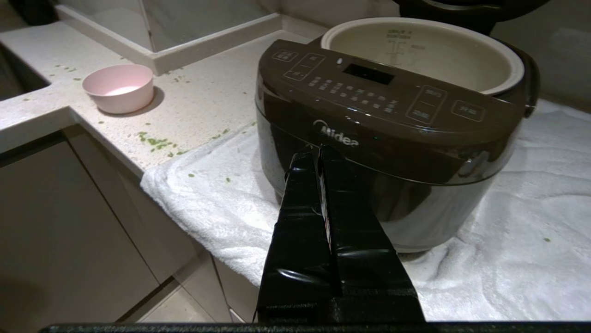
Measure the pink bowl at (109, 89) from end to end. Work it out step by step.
Actual span ≈ 12.1 cm
Endpoints: (85, 90), (153, 88)
Span in the image = √((153 − 85)² + (90 − 88)²) = 68 px
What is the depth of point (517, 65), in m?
0.334
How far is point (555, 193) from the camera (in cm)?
42.1
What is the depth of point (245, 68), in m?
0.692
